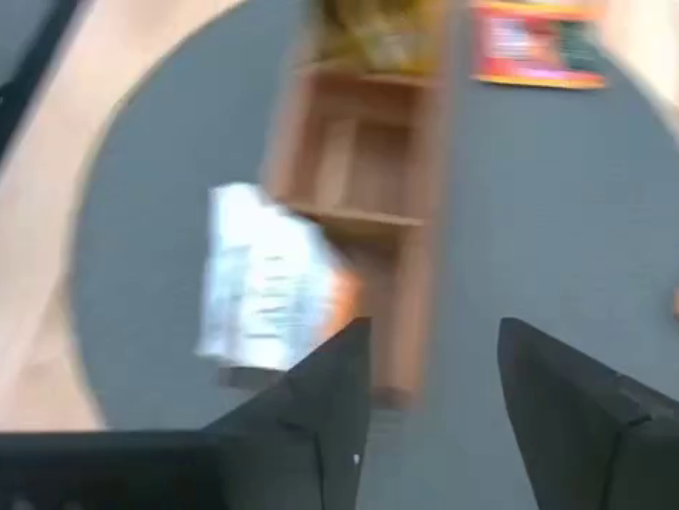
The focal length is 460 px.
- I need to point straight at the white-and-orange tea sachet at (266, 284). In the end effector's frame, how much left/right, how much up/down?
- left 0.065 m, then down 0.023 m
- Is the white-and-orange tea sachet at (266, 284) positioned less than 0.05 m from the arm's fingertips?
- no
